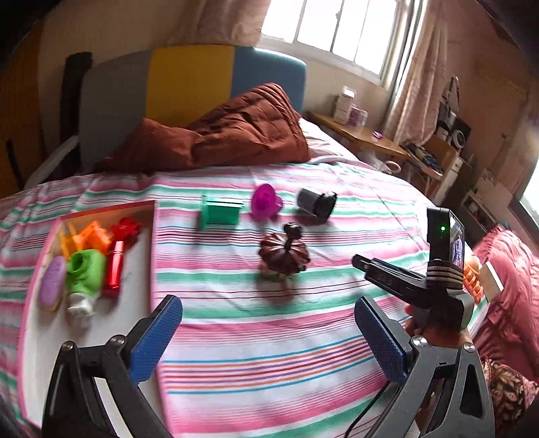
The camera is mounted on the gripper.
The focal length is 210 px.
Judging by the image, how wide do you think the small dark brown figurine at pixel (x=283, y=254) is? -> 5.7 cm
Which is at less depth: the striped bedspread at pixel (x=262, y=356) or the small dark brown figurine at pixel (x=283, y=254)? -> the striped bedspread
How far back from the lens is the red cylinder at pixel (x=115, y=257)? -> 19.0 cm
